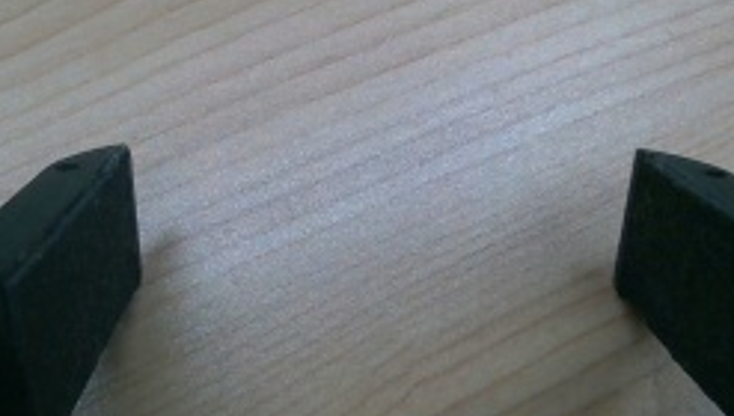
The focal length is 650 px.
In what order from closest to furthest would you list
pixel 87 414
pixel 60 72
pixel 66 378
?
pixel 66 378 < pixel 87 414 < pixel 60 72

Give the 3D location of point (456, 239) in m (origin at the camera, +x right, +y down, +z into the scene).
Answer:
(0.015, 0.005, 0.115)

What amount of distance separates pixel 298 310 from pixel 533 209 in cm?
4.5

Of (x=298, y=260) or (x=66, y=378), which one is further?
(x=298, y=260)

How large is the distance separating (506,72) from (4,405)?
0.102 meters

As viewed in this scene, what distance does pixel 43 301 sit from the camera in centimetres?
6.6

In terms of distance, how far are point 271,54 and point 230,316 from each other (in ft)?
0.170

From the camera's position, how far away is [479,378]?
107 millimetres

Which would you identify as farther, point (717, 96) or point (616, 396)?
point (717, 96)

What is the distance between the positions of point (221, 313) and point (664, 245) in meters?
0.067

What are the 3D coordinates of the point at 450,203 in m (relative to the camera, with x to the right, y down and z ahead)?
(0.015, -0.001, 0.117)

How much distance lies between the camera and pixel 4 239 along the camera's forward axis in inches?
2.57

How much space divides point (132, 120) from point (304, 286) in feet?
0.150

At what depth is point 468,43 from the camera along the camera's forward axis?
0.130m

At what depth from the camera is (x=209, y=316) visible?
107 mm

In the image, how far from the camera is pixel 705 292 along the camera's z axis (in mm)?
81

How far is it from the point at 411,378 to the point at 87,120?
2.94 inches

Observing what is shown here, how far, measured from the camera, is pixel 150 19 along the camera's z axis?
12.7 cm

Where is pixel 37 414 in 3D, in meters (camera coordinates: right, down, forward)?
(-0.034, 0.021, 0.066)

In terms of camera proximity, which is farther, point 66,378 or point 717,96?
point 717,96

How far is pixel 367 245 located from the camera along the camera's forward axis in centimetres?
11.4

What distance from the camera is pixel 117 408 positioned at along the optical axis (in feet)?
0.329

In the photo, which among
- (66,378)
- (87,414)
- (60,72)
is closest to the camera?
(66,378)
